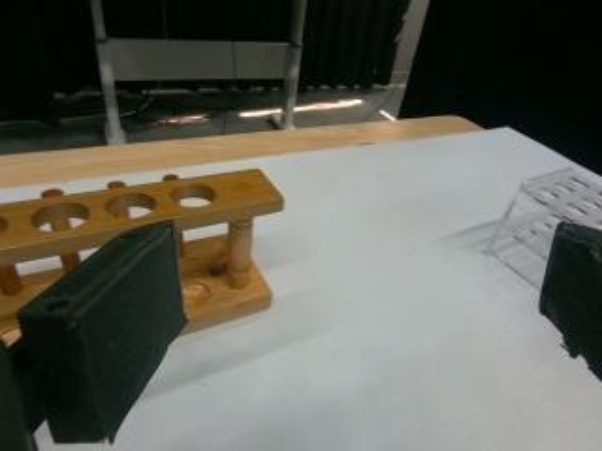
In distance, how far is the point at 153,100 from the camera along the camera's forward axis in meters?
2.005

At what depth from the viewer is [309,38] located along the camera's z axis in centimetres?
221.5

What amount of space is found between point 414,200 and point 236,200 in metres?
0.242

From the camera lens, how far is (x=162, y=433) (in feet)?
0.656

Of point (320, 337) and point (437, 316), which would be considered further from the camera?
point (437, 316)

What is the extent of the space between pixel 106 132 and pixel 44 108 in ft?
0.820

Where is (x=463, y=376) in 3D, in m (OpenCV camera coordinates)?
(0.100, 0.093, 0.245)

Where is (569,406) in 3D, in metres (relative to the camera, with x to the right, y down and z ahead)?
(0.162, 0.110, 0.236)

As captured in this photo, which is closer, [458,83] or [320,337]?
[320,337]

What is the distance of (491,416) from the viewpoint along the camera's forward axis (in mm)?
226

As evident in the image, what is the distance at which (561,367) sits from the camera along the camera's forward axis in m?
0.259

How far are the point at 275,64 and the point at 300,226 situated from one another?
62.75 inches

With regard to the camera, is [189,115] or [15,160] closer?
[15,160]

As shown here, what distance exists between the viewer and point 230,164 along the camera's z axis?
41.6 centimetres

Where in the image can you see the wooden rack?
[113,226]

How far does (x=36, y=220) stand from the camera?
7.39 inches

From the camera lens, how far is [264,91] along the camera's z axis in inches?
91.35

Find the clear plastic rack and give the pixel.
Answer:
(572, 211)

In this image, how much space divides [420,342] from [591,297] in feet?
0.654
